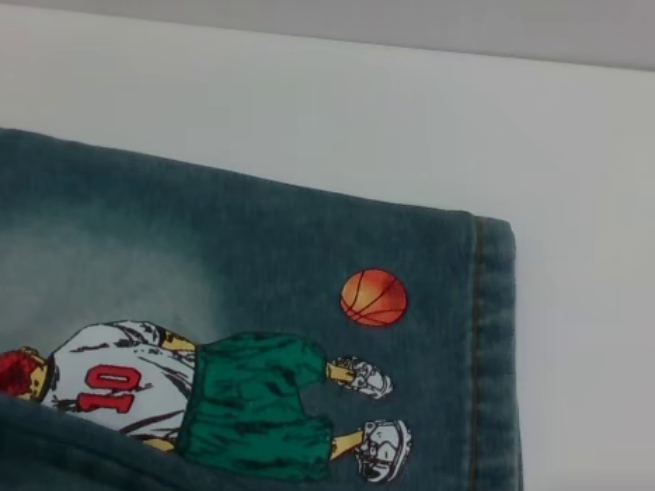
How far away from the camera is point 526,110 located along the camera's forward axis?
0.430 m

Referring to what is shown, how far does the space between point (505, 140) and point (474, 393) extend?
0.145 m

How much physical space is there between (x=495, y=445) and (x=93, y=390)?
15.1 centimetres

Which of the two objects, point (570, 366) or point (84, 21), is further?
point (84, 21)

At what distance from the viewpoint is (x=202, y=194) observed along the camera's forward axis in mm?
379

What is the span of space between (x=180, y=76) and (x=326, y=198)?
122 mm

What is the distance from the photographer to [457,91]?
43.9 centimetres

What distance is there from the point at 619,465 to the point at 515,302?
0.072 metres

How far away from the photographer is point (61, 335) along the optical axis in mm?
337

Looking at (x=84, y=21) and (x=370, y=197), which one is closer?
(x=370, y=197)

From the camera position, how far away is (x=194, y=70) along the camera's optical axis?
0.448m

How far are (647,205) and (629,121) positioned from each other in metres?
0.055

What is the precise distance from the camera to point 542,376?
33.5cm

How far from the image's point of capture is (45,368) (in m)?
0.328

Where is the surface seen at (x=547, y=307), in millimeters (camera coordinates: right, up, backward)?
(91, -26, -356)

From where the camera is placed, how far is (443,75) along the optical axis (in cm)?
44.6

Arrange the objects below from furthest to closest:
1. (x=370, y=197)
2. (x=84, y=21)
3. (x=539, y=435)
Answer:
1. (x=84, y=21)
2. (x=370, y=197)
3. (x=539, y=435)

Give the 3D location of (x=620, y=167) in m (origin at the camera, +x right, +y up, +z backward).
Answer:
(0.138, 0.037, -0.405)

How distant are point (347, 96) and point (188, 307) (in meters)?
0.152

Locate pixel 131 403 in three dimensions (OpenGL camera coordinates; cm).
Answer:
(-7.4, -5.9, -31.9)

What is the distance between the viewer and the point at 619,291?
0.361 meters

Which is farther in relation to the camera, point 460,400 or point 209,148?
point 209,148

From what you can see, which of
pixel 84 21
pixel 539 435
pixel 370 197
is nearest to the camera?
pixel 539 435
